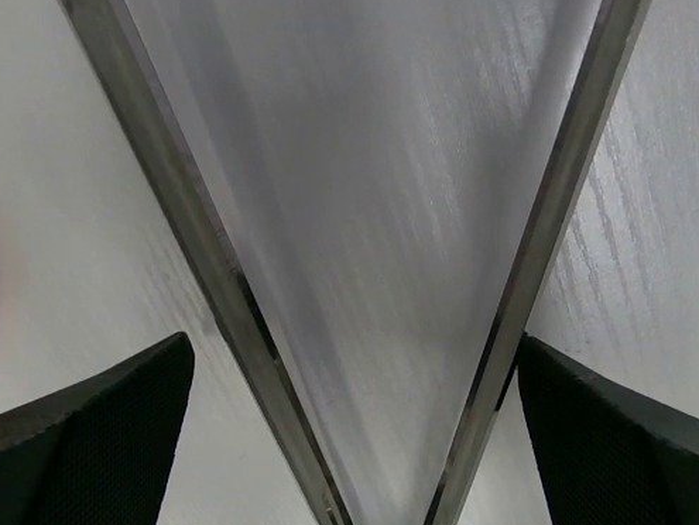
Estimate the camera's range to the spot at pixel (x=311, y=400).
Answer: Along the camera's viewing axis, the spot at pixel (x=311, y=400) is 16.3 centimeters out.
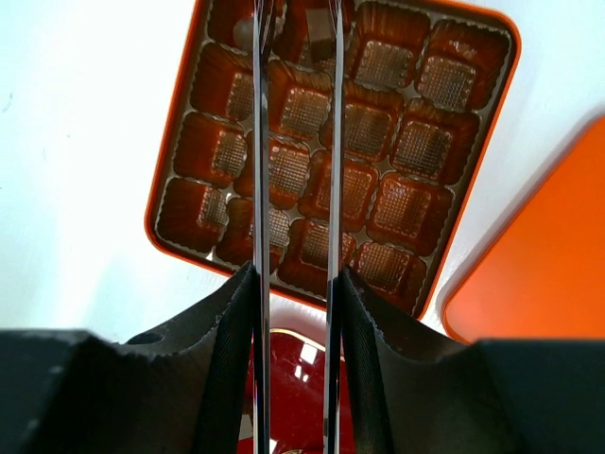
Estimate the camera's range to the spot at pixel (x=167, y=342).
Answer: Along the camera's viewing axis, the spot at pixel (x=167, y=342) is 7.0 centimeters out.
